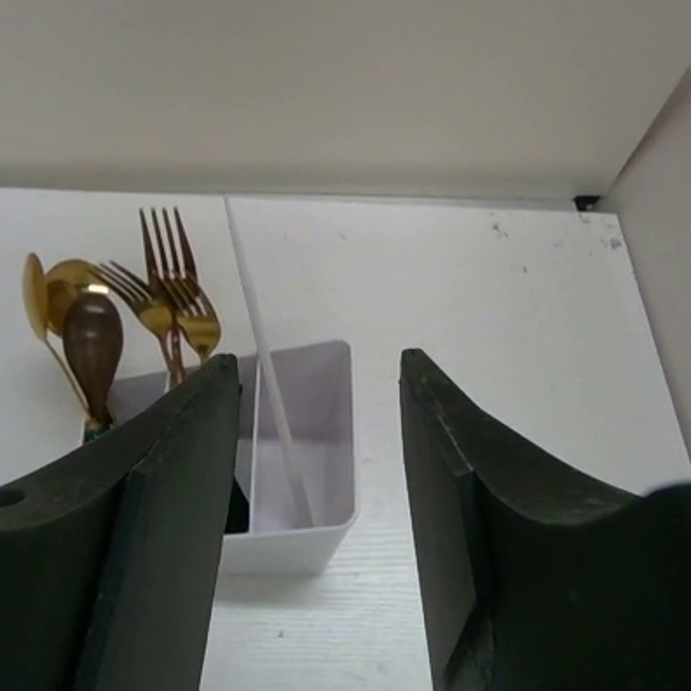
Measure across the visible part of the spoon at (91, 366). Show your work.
Actual span: about 2.5 cm
Opposite edges: (70, 366), (117, 366)
Apparent span = 117 - 70 = 47 px
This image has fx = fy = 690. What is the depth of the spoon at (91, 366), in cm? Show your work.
Distance from the camera = focal length * actual span / apparent span = 690 * 2.5 / 47 = 36.7 cm
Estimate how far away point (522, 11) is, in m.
0.44
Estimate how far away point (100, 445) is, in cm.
9.4
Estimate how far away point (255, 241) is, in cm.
54.3
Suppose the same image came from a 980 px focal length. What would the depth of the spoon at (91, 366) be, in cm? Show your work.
Distance from the camera = focal length * actual span / apparent span = 980 * 2.5 / 47 = 52.1 cm
